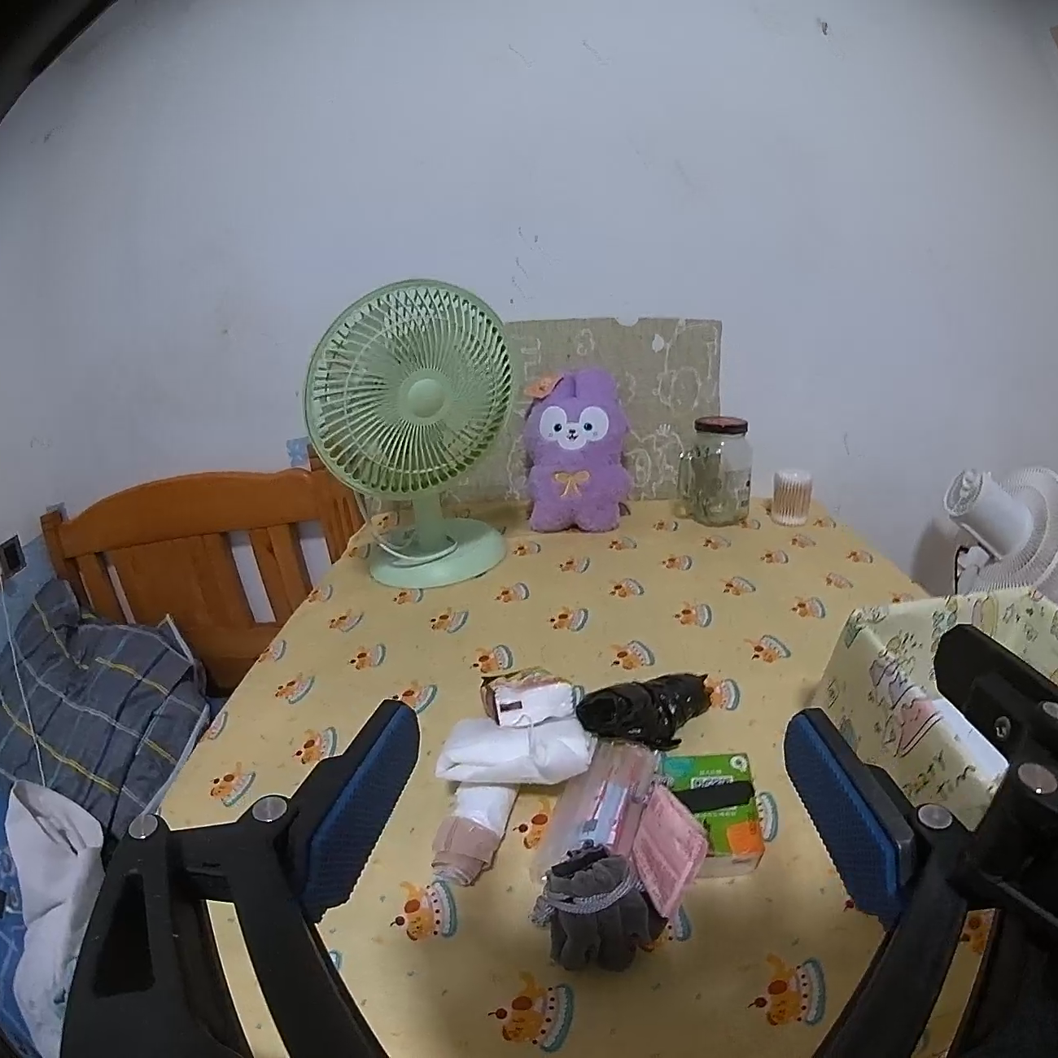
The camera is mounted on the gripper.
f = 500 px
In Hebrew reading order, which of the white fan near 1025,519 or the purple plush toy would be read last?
the purple plush toy
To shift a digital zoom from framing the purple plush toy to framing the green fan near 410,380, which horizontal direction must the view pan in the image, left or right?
left
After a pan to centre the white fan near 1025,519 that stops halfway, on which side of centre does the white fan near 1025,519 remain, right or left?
right
